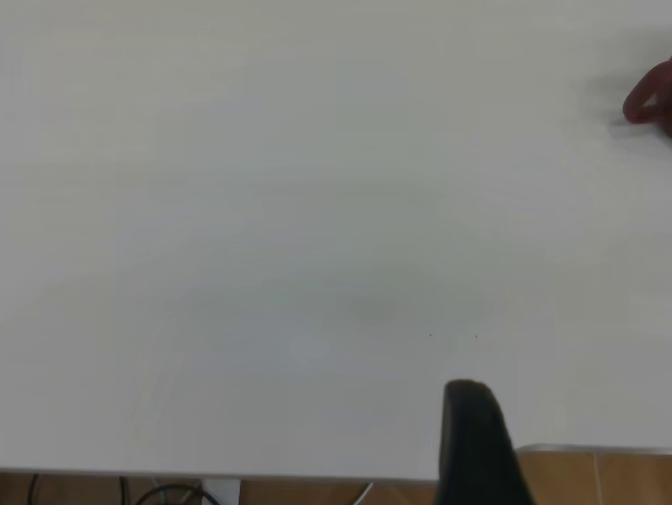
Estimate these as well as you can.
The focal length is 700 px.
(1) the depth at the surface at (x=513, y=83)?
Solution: Approximately 60.0 cm.
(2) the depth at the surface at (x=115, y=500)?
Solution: Approximately 126.8 cm.
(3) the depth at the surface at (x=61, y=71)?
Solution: Approximately 61.2 cm.
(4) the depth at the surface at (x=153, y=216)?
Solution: Approximately 54.9 cm.
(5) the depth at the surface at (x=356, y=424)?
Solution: Approximately 47.6 cm.
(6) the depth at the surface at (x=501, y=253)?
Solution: Approximately 53.1 cm.
